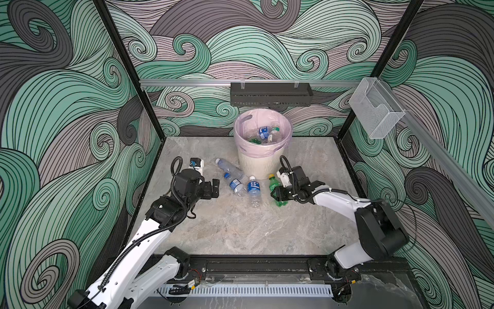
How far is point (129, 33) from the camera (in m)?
0.801
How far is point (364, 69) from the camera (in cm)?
93.0
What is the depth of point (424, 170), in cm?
69.8
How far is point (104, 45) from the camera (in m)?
0.762
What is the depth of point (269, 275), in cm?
73.7
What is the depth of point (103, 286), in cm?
38.5
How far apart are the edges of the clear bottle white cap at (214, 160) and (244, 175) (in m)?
0.192
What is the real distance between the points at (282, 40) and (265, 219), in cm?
81.9
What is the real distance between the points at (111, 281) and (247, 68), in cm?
90.5
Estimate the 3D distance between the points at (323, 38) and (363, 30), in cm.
16.0
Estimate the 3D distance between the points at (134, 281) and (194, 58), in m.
0.887
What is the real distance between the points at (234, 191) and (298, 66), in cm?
69.5
